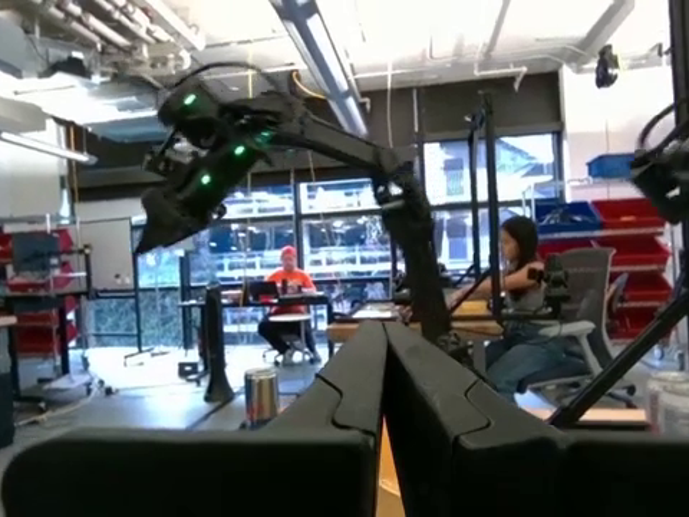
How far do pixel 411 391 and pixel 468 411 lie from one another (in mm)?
14

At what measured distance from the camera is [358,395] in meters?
0.068

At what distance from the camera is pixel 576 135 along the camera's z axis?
4645mm

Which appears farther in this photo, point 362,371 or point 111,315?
point 111,315

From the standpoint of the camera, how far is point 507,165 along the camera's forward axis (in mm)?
4925

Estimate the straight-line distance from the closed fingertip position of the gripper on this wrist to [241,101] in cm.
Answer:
55.4

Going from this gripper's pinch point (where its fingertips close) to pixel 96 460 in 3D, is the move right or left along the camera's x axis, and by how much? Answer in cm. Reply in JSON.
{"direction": "left", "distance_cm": 2.8}

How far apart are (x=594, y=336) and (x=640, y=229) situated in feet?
6.180

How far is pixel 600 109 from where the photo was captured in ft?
15.060

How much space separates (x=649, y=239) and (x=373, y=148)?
3.652m

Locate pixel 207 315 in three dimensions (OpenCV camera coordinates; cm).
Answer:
(-125.0, 51.7, 422.8)

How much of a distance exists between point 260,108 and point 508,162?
4.776 metres

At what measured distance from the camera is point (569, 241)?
142.33 inches

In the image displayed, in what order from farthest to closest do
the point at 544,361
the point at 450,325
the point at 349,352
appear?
the point at 544,361, the point at 450,325, the point at 349,352

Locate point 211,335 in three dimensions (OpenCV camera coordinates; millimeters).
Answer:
(-1204, 697, 4203)

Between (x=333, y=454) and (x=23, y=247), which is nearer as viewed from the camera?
(x=333, y=454)

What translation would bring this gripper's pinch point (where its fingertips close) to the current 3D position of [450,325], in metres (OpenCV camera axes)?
(0.163, 0.089, 0.649)

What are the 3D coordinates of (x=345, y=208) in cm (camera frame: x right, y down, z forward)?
(0.8, -50.7, 479.3)

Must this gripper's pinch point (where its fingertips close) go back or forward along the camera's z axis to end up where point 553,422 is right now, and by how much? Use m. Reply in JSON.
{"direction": "forward", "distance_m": 0.670}

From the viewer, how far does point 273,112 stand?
60.3cm

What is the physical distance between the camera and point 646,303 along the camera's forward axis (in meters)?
3.503

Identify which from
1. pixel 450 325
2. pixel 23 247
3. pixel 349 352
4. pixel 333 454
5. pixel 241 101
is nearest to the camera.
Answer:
pixel 333 454

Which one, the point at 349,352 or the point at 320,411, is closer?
the point at 320,411

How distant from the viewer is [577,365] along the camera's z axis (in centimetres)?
211.9

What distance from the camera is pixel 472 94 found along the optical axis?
489.5 centimetres

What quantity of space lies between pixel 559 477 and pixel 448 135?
515.1cm

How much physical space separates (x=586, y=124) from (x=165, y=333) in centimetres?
488.0
